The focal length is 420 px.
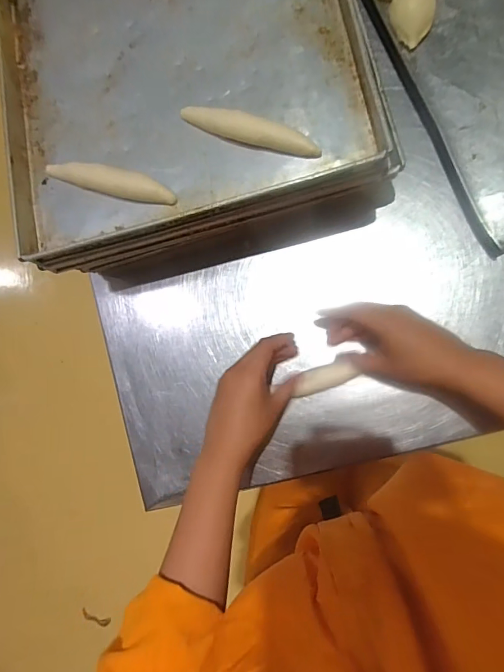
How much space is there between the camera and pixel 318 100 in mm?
425

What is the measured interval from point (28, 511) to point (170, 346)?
66.17 inches

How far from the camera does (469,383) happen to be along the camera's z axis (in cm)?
39.1

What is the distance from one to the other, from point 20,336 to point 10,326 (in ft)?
0.175

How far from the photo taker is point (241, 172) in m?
0.436

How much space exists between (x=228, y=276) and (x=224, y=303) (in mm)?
33

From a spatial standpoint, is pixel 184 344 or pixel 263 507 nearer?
pixel 184 344

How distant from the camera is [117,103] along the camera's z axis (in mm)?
482

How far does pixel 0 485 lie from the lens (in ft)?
5.655

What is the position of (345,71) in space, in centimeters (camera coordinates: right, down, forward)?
(9.6, -27.0, 42.9)

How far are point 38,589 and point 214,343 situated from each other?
6.216ft

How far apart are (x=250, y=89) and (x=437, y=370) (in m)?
0.350

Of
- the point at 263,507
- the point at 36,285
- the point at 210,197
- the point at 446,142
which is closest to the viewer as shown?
the point at 210,197

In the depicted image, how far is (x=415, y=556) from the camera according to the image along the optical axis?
218 millimetres

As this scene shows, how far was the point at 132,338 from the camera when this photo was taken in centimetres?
54.5

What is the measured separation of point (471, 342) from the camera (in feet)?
1.548

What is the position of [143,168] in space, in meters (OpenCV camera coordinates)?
(-0.119, -0.184, 0.460)

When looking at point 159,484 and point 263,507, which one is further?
point 263,507

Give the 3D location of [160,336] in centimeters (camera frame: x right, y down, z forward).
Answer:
(-11.8, 0.1, 53.7)

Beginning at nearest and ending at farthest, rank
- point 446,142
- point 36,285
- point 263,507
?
point 446,142, point 263,507, point 36,285

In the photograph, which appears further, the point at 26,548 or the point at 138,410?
the point at 26,548

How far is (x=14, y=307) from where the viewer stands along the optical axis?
1.632 m

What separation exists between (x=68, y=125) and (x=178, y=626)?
0.522 m
